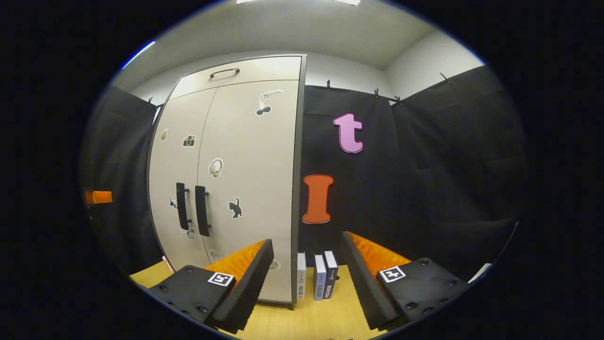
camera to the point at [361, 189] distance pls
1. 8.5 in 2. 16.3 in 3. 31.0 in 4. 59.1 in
3
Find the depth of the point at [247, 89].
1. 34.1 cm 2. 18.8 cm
1
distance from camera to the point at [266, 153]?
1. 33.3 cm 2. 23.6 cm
1
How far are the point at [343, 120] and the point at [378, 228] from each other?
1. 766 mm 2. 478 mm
1
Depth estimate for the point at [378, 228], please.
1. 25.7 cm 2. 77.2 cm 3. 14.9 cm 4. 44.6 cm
2
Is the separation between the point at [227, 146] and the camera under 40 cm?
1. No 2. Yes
2
